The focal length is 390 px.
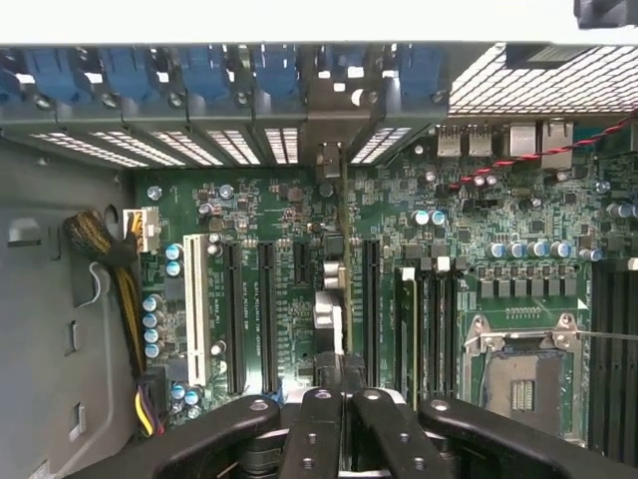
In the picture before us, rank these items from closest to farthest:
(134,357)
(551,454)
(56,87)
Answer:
(551,454) → (56,87) → (134,357)

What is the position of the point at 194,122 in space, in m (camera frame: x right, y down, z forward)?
(-0.039, -0.039, 0.125)

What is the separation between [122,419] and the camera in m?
0.22

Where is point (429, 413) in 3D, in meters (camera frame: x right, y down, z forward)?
(0.028, 0.043, 0.099)

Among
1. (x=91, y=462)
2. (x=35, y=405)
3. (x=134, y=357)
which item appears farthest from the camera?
(x=134, y=357)

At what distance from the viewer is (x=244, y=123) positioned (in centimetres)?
12.8

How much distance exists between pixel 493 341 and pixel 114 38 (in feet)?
0.78

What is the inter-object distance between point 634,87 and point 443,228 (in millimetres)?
109

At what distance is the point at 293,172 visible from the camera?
0.23 meters

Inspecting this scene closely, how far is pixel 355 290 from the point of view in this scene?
0.773 ft

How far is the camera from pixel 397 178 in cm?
23.4

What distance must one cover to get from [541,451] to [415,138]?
0.374 ft

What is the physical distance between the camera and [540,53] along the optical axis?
0.10 m

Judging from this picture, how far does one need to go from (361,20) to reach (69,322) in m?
0.17

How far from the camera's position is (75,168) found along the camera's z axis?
17.7cm

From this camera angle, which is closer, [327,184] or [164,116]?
[164,116]

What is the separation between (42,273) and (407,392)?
0.20m

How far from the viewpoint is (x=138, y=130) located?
0.13 metres

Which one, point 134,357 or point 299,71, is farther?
point 134,357

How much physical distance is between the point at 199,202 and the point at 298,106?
0.13 metres

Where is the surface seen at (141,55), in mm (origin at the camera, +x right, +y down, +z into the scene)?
(-48, -51, 105)

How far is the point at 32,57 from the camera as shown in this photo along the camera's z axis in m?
0.10
